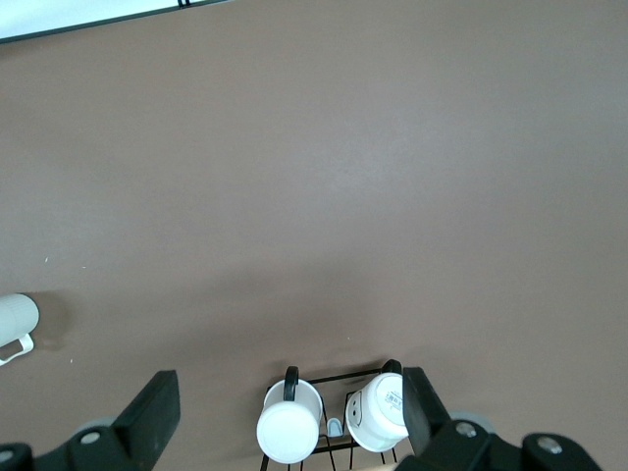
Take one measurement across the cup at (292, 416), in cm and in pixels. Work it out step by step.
Real size ≈ 8.2 cm
Edge pixels: (263, 407), (319, 424)
Size in pixels = √((319 - 263)² + (424 - 407)²) = 59 px
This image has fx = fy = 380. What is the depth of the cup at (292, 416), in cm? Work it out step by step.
Distance from the camera = focal length × real size / size in pixels = 380 × 8.2 / 59 = 52.8 cm
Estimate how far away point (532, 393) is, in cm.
66.8
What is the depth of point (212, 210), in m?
0.648
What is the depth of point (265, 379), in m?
0.673
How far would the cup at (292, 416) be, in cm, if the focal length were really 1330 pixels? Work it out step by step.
Distance from the camera = focal length × real size / size in pixels = 1330 × 8.2 / 59 = 184.8 cm
